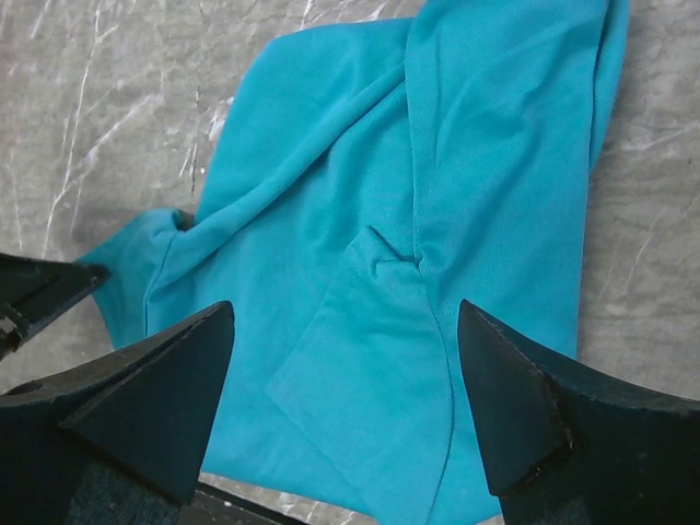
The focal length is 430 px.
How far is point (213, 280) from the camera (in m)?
0.325
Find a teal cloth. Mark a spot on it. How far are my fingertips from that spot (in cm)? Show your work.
Where the fingertips would meet: at (343, 313), depth ≈ 14.9 cm
Teal cloth: at (401, 163), depth ≈ 25.1 cm
Forward = object depth − fingertip depth = 25.1 − 14.9 = 10.2 cm
Right of the fingertips ≈ 3.1 cm
Down from the fingertips ≈ -7.5 cm
Straight-line distance = √(forward² + right² + down²) = √(10.2² + 3.1² + (-7.5)²) = 13.0 cm
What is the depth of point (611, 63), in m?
0.197
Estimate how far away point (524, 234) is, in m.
0.226
